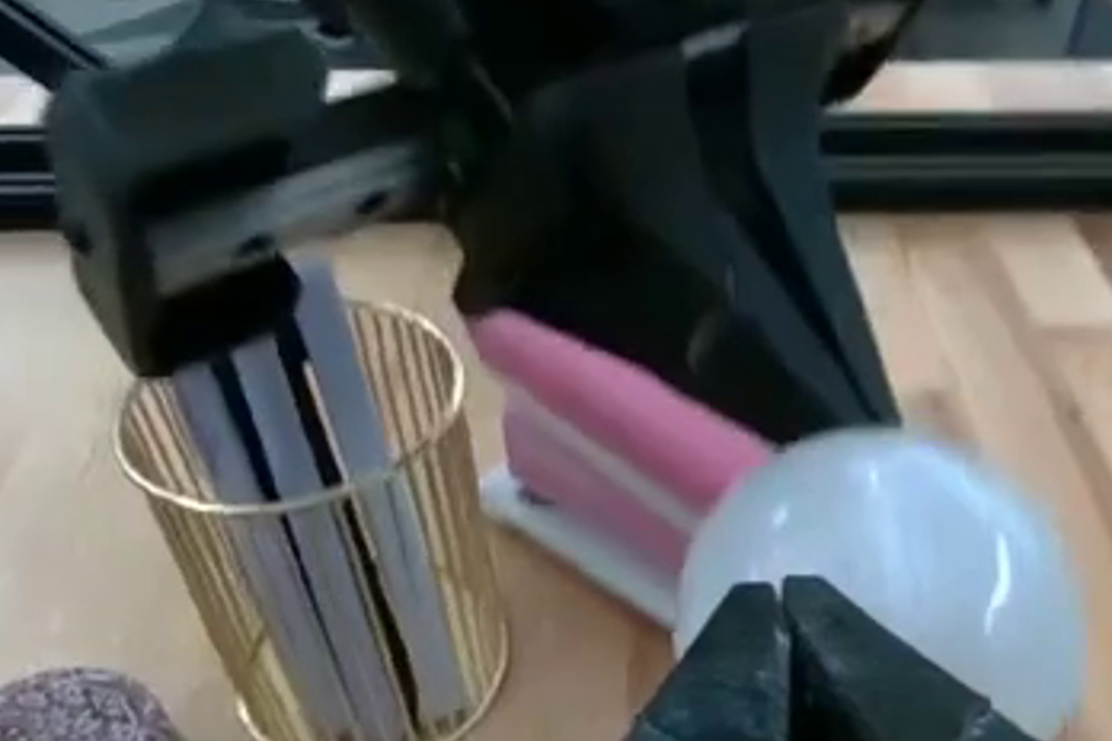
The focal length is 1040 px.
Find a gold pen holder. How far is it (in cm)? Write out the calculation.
Pixel: (375, 717)
Edges: (197, 603), (478, 496)
Span in pixels = sqrt((478 - 197)^2 + (603 - 496)^2) = 301 px
True span ≈ 7.0 cm
Depth = focal length * true span / span in pixels = 1040 * 7.0 / 301 = 24.2 cm
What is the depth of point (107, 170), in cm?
12.6
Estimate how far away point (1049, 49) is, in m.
2.58
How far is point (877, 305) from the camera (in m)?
0.44
